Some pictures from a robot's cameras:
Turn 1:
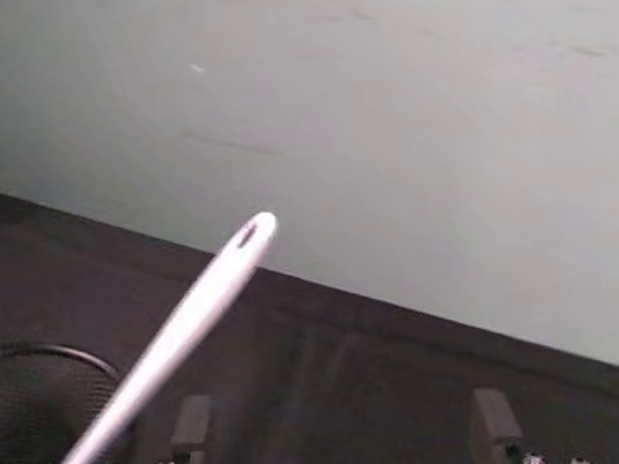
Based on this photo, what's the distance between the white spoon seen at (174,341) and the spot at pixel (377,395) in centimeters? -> 21.5
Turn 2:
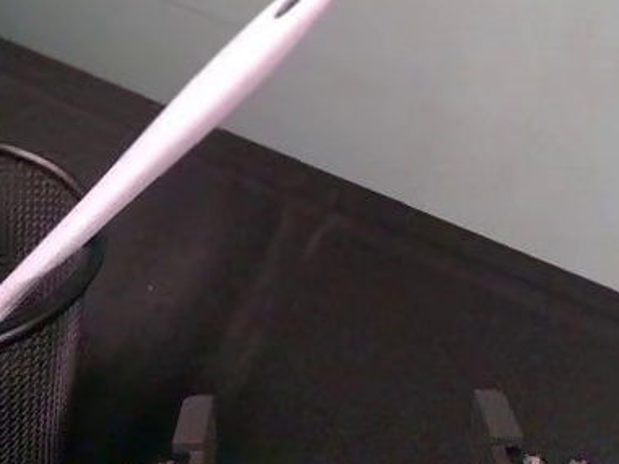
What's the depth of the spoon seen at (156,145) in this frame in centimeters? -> 14.5
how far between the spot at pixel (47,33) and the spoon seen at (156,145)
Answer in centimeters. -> 75.4
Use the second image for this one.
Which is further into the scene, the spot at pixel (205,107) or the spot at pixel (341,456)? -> spot at pixel (341,456)
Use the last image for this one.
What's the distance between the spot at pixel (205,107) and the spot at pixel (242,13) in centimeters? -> 60.4
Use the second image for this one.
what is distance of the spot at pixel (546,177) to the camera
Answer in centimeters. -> 70.9
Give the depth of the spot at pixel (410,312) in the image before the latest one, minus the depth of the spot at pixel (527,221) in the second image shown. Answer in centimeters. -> -28.9
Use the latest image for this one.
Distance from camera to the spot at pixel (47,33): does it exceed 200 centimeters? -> Nope
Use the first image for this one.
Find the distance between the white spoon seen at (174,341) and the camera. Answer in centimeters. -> 20.6
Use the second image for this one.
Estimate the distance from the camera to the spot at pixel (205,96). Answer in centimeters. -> 14.3
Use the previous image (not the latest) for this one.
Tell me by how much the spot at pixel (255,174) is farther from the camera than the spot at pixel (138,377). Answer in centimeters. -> 60.3
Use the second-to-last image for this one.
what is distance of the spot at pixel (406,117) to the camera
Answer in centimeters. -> 72.0
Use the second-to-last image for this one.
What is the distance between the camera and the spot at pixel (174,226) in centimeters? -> 89.8
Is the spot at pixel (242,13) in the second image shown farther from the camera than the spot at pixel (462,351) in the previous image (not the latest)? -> Yep
